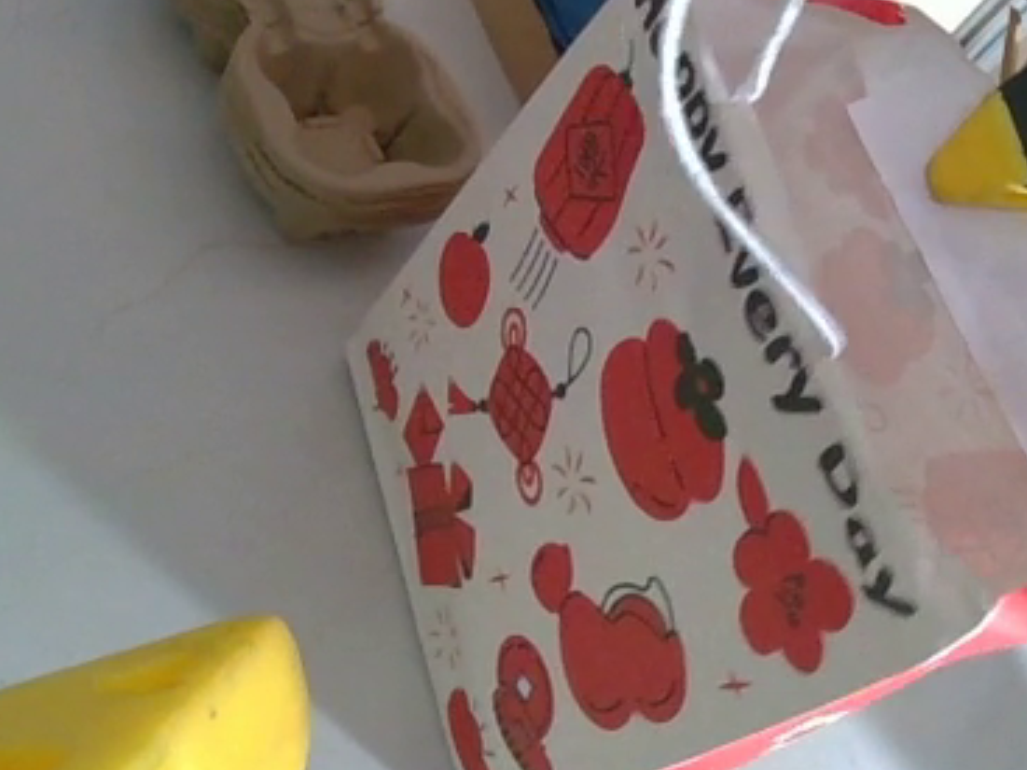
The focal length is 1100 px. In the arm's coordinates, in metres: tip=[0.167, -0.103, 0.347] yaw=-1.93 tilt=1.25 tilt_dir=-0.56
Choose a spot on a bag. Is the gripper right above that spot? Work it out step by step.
Bag: pixel (689, 530)
Where the gripper would land: below the image
Error right in the image ~ 0.093 m
Error up in the image ~ 0.112 m
Image right, in the arm's axes = (cos(yaw), sin(yaw)) = (cos(-1.93), sin(-1.93)) = (-0.352, -0.936)
Image up, in the arm's axes = (-sin(yaw), cos(yaw)) = (0.936, -0.352)
Move = error right * image right + error up * image up = 0.093 * (-0.352, -0.936) + 0.112 * (0.936, -0.352) = (0.072, -0.126) m
Target = tip + move = (0.167, -0.103) + (0.072, -0.126) = (0.239, -0.229) m
Distance to move = sqrt(0.072**2 + (-0.126)**2) = 0.145 m
Lined up (within 0.02 m)? 0.145 >= 0.02, so no
